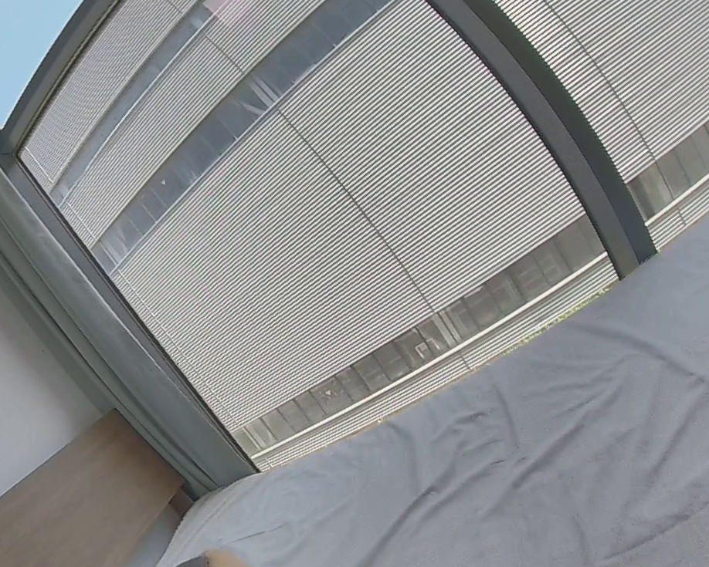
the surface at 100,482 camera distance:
98.3 centimetres
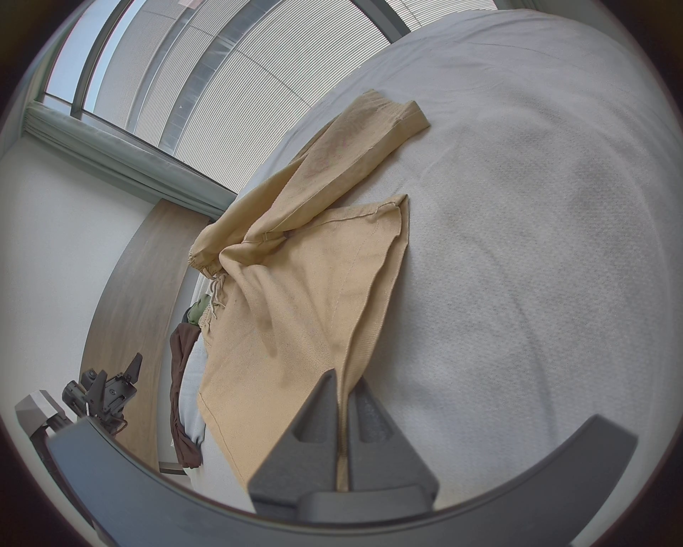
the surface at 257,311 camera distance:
15.2 centimetres
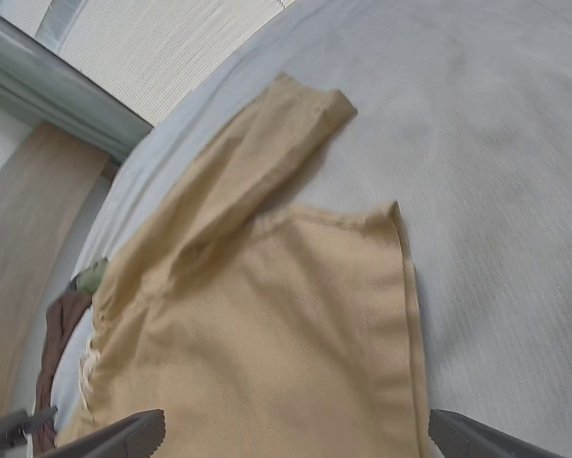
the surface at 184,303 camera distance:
25.7 centimetres
